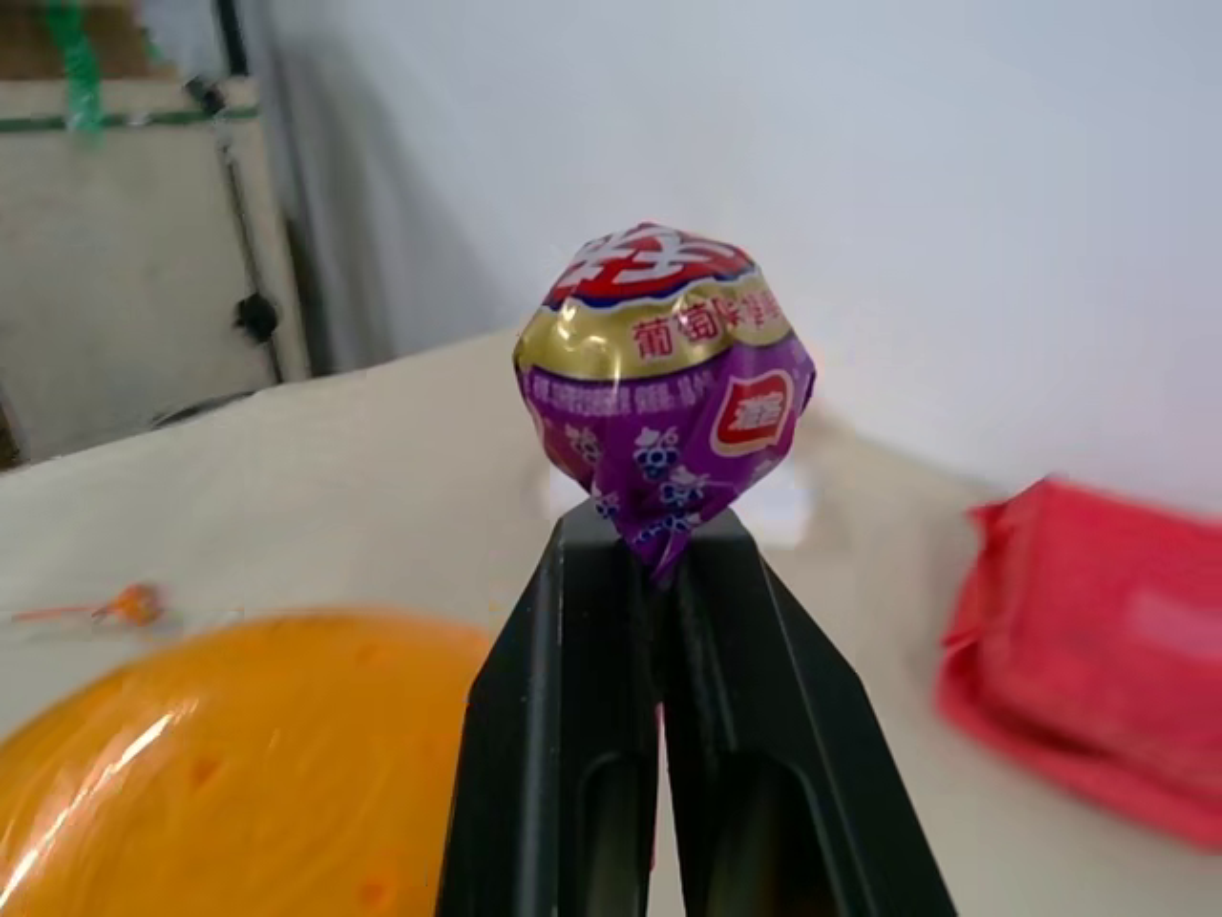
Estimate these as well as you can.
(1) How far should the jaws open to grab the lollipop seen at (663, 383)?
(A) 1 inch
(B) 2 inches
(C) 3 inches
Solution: A
